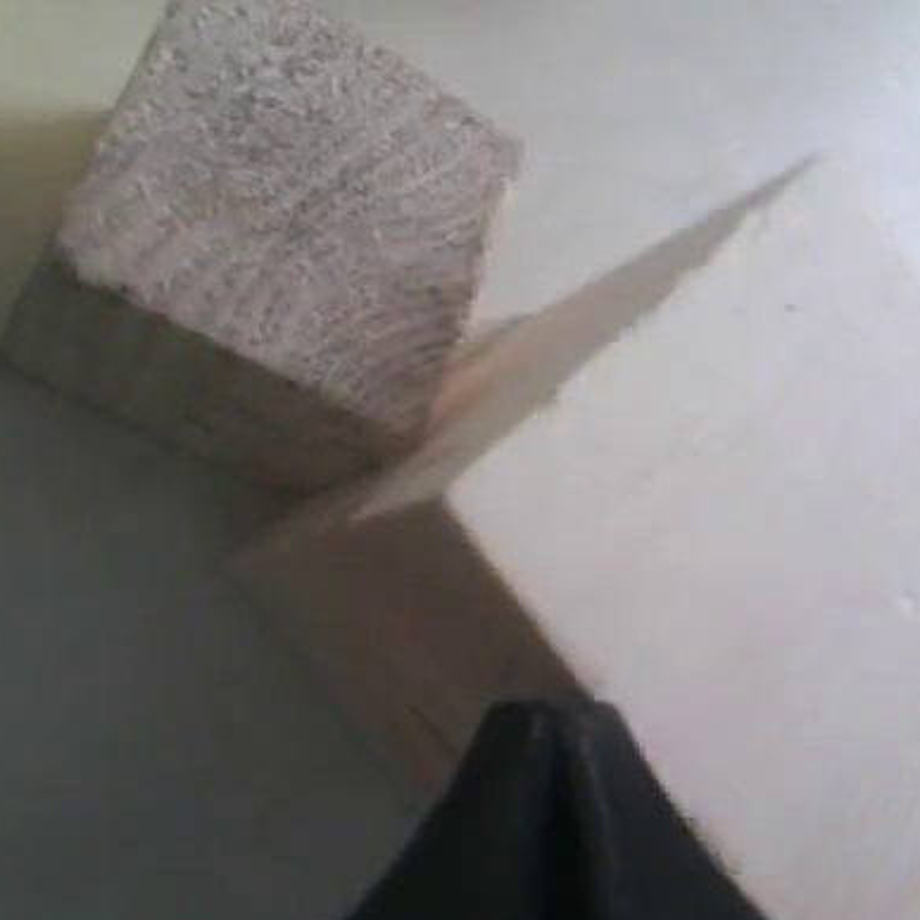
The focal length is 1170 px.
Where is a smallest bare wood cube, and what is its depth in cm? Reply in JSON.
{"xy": [253, 288], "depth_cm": 13.8}
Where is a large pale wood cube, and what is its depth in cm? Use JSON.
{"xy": [738, 507], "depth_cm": 13.5}
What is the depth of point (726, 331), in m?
0.139
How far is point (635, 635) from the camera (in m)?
0.126
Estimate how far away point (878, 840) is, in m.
0.140
